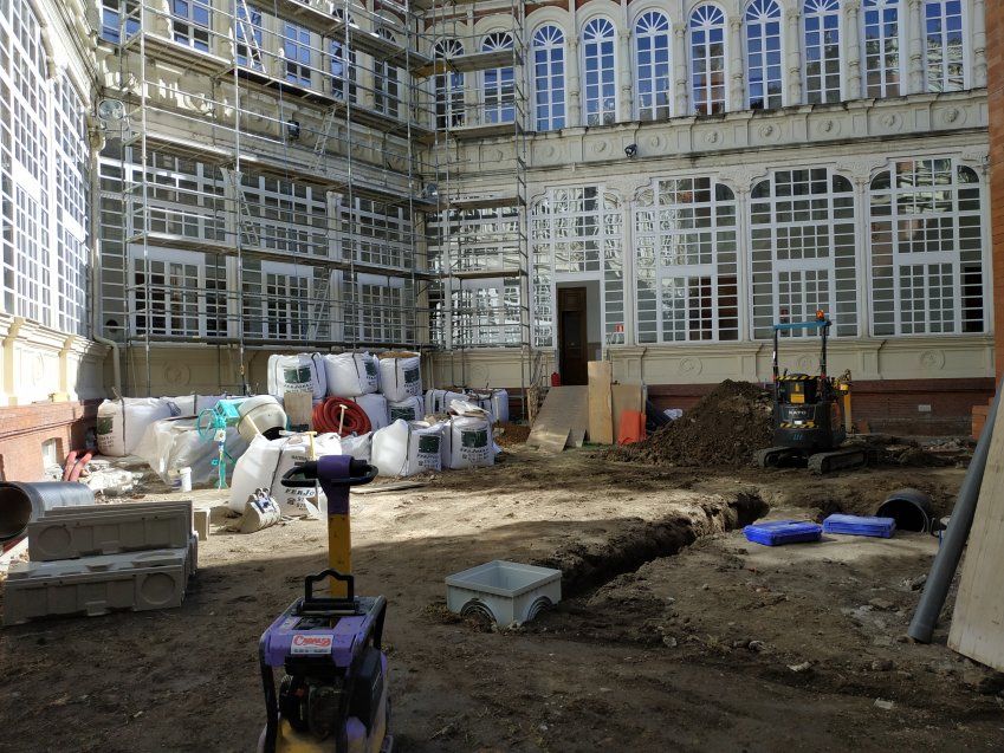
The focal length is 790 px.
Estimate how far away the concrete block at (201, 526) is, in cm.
734.8
